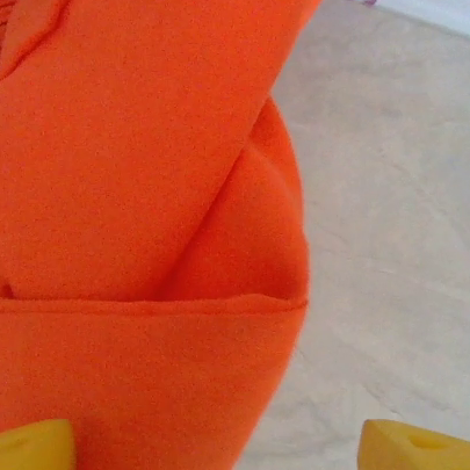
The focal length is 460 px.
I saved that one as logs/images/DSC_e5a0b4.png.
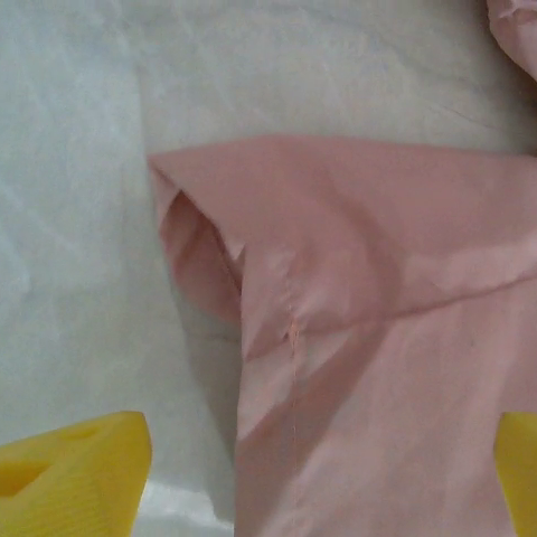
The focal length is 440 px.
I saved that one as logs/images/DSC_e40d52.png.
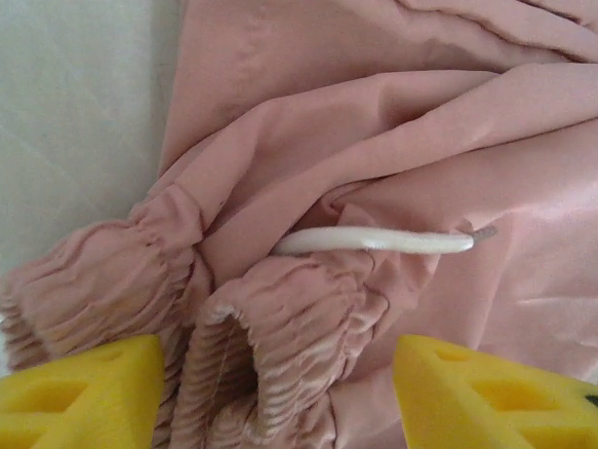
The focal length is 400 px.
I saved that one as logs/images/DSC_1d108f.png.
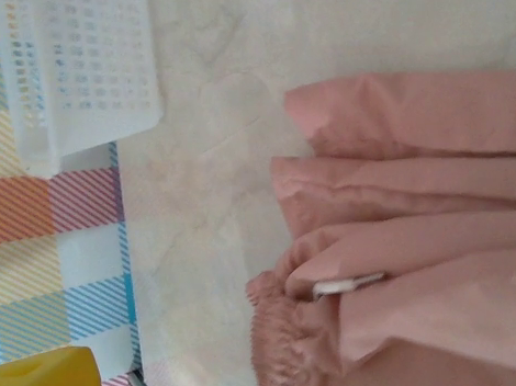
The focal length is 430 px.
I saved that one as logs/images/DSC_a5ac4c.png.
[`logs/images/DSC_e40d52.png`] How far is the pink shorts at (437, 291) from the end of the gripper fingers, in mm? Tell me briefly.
Estimated at 66 mm.
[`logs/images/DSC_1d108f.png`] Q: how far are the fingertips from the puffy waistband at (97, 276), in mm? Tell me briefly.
My estimate: 44 mm.
